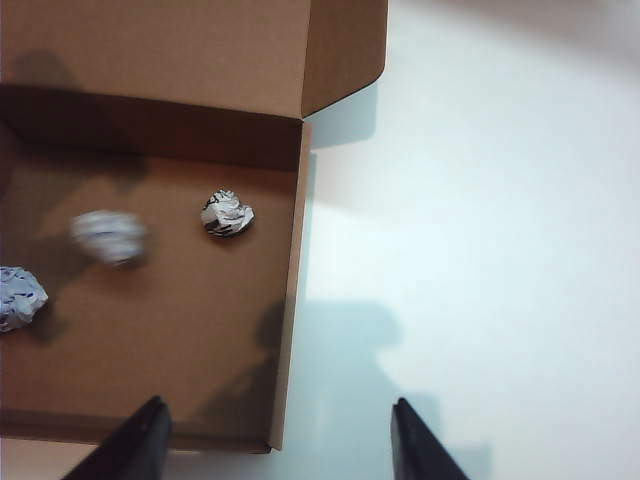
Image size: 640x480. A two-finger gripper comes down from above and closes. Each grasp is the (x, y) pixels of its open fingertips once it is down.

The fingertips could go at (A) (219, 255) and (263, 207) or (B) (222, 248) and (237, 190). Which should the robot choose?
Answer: B

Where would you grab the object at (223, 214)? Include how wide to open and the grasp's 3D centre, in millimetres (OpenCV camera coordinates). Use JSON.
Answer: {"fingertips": [[205, 241], [247, 198]], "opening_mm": 41, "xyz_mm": [-67, -13, 308]}

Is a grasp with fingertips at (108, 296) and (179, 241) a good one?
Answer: No

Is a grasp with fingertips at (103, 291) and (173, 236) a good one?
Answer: No

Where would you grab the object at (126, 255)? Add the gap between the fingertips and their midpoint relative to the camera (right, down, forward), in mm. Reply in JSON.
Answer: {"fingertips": [[80, 269], [147, 212]], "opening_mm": 53, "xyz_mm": [-136, 1, 294]}

